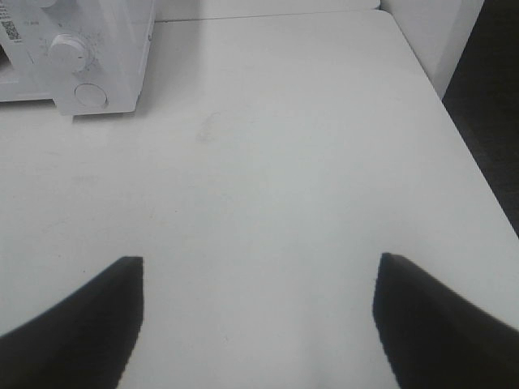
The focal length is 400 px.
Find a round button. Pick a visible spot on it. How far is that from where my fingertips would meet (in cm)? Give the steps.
Where the fingertips would meet: pixel (260, 284), depth ≈ 12.0 cm
Round button: pixel (91, 95), depth ≈ 48.5 cm
Ahead = object depth - fingertip depth = 48.5 - 12.0 = 36.5 cm
Right of the fingertips ≈ -20.0 cm
Down from the fingertips ≈ -13.1 cm
Total distance = √(ahead² + right² + down²) = √(36.5² + (-20.0)² + (-13.1)²) = 43.6 cm
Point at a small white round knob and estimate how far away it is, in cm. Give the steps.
Position in the image: (69, 54)
Opposite edges: (62, 69), (78, 37)
Span in the image = √((78 - 62)² + (69 - 37)²) = 36 px
Real span ≈ 3.9 cm
Distance = focal length × real span / span in the image = 400 × 3.9 / 36 = 43.3 cm
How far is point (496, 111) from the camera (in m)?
1.591
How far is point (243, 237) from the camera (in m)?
0.408
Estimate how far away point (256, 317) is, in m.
0.356
